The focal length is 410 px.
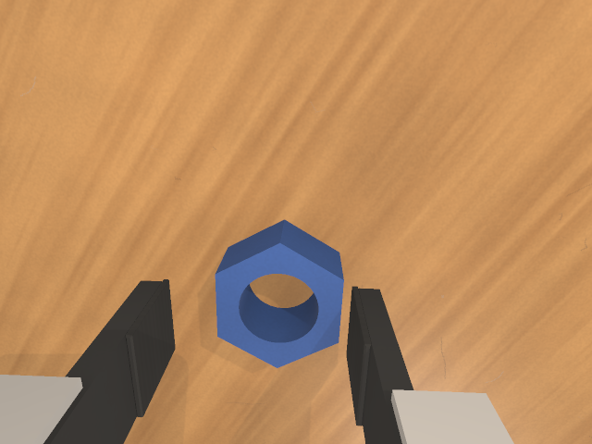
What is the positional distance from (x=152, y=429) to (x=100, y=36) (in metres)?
0.126

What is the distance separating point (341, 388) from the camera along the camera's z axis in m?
0.133

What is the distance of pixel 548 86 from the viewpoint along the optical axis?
0.099 m

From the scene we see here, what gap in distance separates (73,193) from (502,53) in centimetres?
11.7

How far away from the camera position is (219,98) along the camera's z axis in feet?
0.337

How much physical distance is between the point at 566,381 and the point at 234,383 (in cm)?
10.6

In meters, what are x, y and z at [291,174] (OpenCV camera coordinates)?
(-0.001, -0.013, 0.109)

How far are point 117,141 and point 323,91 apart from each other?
5.6 cm

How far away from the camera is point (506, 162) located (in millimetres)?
106

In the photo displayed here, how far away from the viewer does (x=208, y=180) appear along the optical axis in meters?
0.110

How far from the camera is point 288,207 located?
0.368ft

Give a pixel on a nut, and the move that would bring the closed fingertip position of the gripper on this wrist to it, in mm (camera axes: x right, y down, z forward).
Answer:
(269, 322), offset (2, 3, 7)

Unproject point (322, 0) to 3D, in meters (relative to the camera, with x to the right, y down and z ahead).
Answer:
(0.006, -0.052, 0.094)

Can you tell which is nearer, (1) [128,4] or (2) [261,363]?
(1) [128,4]

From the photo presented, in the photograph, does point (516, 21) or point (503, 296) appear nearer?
point (516, 21)

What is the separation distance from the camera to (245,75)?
0.101 m

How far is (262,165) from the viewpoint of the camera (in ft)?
0.355
